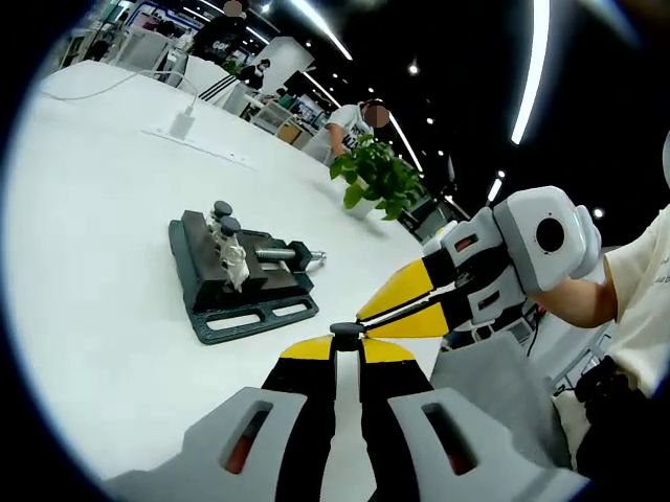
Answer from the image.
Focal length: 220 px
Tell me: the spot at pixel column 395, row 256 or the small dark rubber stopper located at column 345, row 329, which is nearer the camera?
The small dark rubber stopper located at column 345, row 329
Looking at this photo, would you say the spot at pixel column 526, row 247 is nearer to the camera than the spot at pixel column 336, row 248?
Yes
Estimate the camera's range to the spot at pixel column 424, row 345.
0.399 m
